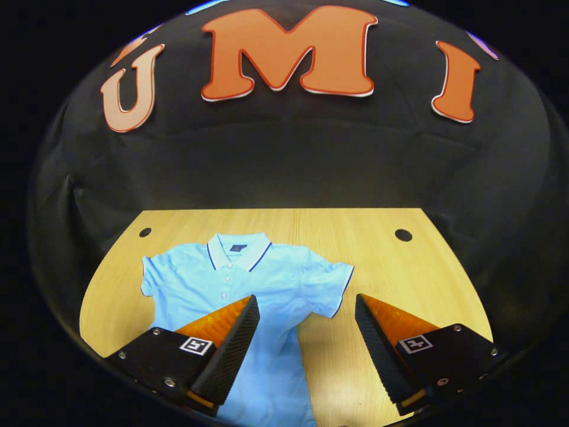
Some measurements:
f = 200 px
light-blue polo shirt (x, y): (238, 284)
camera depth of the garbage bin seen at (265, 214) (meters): can't see any garbage bin
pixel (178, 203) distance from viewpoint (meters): 0.599
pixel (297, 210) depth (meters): 0.583
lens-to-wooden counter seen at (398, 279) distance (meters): 0.322
